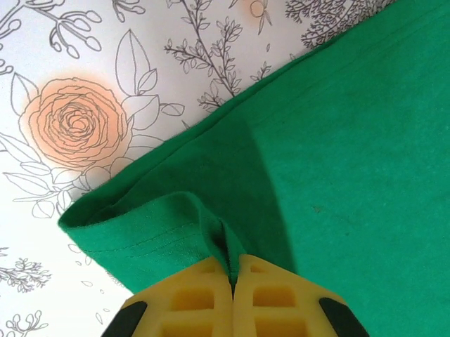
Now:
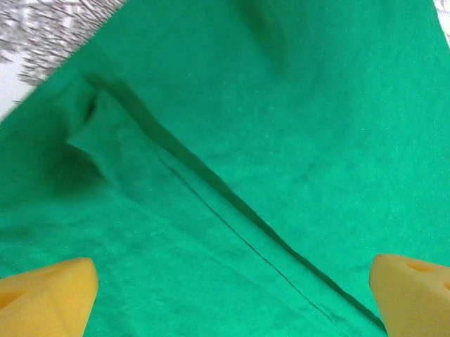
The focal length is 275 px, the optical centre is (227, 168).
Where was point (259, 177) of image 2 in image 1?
[411, 181]
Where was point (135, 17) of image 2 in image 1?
[391, 15]
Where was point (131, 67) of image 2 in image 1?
[370, 54]
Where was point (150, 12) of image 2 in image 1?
[402, 14]
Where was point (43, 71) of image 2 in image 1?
[316, 37]
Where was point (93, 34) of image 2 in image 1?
[358, 19]
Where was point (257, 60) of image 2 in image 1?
out of view
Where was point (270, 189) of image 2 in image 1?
[413, 195]
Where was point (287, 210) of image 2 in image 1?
[417, 220]
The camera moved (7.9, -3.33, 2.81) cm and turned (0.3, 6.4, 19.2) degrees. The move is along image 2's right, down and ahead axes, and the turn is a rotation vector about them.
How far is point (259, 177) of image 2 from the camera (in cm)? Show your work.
Same point in image 1: (411, 181)
Lens distortion: small
Without the rotation = (411, 181) rotated by (-0.3, -6.4, -19.2) degrees = (365, 129)
Parallax in x = 365 - 259 = 106 px
Pixels from centre = 365 - 227 = 138 px
Depth = (focal length × move right - pixels from centre × move ahead) / parallax = (275 × 7.9 - 138 × 2.81) / 106 = (2172.5 - 387.78) / 106 = 1784.72 / 106 = 16.8 cm
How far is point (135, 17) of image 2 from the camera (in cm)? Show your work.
Same point in image 1: (391, 15)
Lens distortion: small
Without the rotation = (391, 15) rotated by (-0.3, -6.4, -19.2) degrees = (297, -14)
Parallax in x = 297 - 135 = 162 px
Pixels from centre = 297 - 227 = 70 px
Depth = (focal length × move right - pixels from centre × move ahead) / parallax = (275 × 7.9 - 70 × 2.81) / 162 = (2172.5 - 196.7) / 162 = 1975.8 / 162 = 12.2 cm
